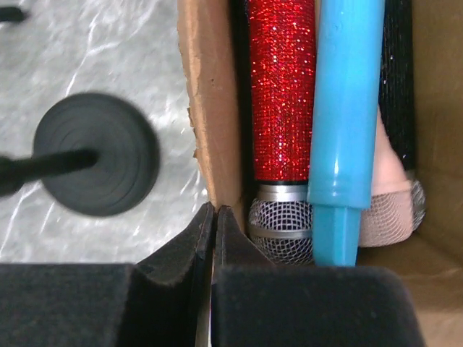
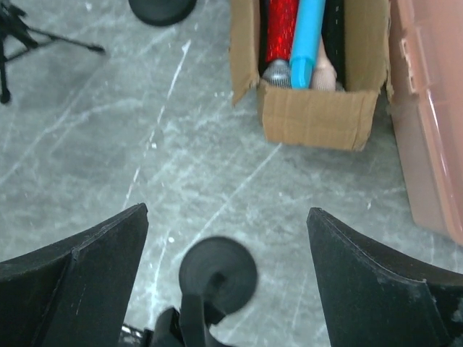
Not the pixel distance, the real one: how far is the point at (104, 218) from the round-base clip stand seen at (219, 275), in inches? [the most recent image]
7.5 in
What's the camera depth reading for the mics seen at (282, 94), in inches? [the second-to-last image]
6.7 in
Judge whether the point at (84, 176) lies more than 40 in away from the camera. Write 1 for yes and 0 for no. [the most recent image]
0
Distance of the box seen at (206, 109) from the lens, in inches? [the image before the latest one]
5.4 in
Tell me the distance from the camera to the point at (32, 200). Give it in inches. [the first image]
11.4 in
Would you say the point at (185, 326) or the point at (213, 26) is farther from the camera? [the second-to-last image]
the point at (213, 26)
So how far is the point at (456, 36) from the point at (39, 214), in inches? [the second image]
22.6 in
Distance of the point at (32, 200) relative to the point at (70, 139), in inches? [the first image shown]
3.0 in
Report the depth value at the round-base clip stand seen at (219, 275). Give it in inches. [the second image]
17.2 in
